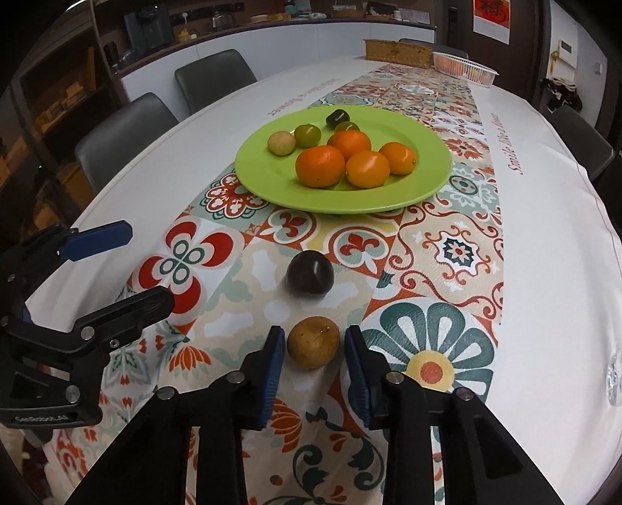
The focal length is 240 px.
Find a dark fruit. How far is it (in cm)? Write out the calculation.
Location: (310, 274)
Edges: (287, 269), (334, 275)
Size in the image = sqrt((334 - 287)^2 + (275 - 269)^2) = 47 px
True size ≈ 2.8 cm
Distance = focal length * true size / size in the image = 240 * 2.8 / 47 = 14.3 cm
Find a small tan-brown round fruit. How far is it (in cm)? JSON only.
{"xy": [314, 339], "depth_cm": 11.1}
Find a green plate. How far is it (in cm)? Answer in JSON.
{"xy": [268, 176], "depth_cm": 20.4}
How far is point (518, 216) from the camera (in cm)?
17.0
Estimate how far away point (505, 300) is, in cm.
13.0
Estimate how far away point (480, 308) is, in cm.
13.1
